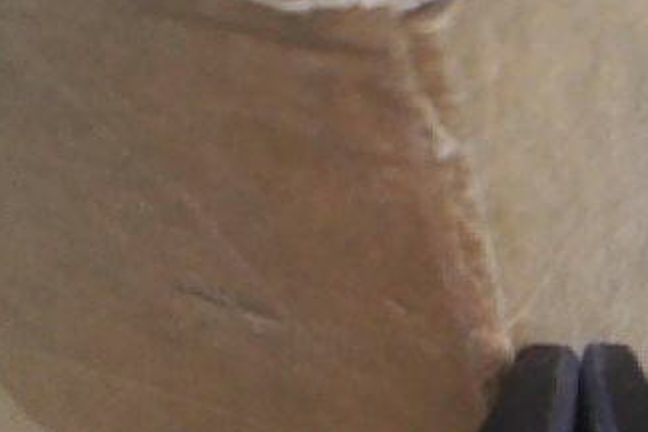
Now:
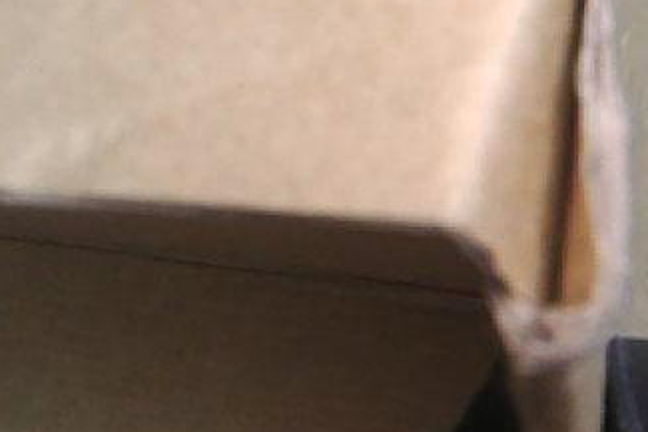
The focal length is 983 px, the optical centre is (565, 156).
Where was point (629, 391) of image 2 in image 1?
on the gripper
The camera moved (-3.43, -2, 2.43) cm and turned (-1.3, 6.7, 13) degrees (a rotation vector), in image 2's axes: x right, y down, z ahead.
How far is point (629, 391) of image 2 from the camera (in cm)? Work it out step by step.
In image 1: it moves with the camera, so can't triangulate
Depth by eye ≈ 10.4 cm
